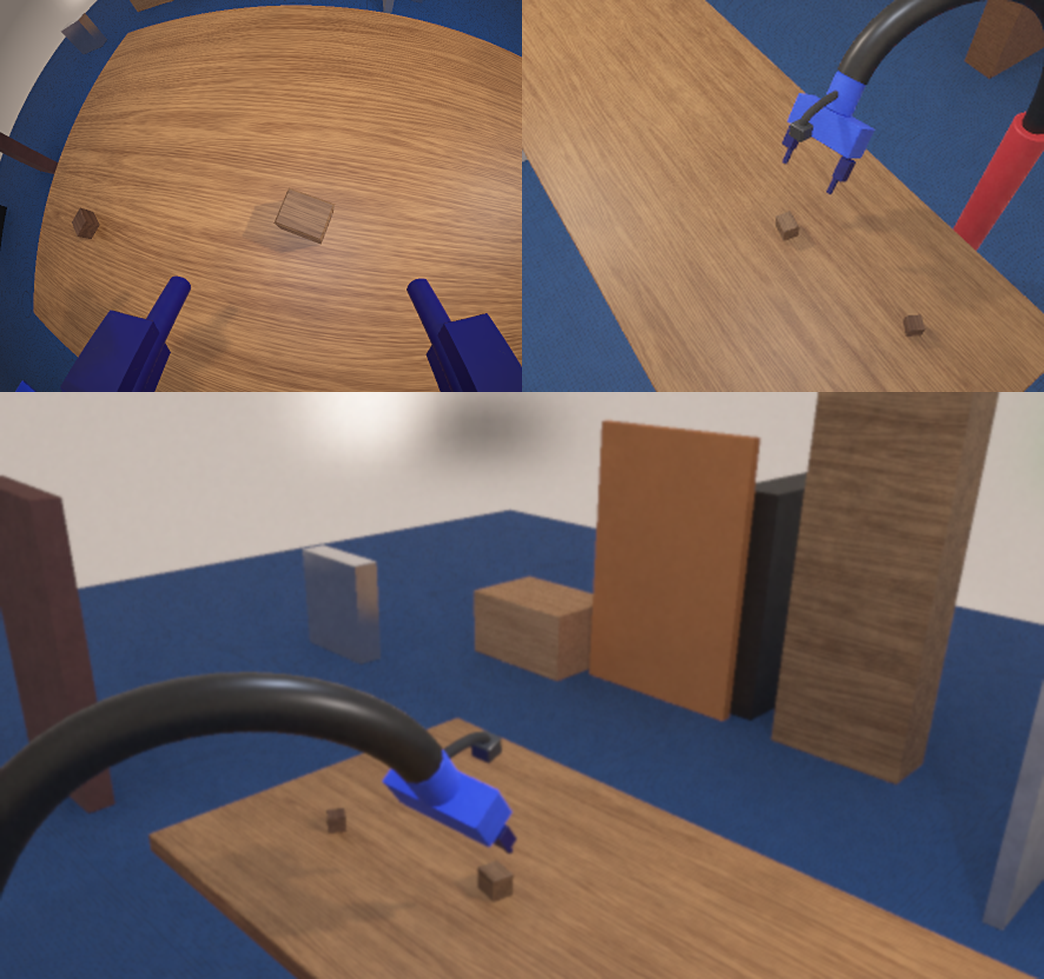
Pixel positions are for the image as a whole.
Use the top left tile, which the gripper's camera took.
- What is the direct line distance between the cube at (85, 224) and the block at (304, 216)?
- 271 mm
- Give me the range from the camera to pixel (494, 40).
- 959 mm
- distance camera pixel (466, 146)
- 197 mm
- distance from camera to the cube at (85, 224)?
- 262 mm
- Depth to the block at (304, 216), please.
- 188 mm
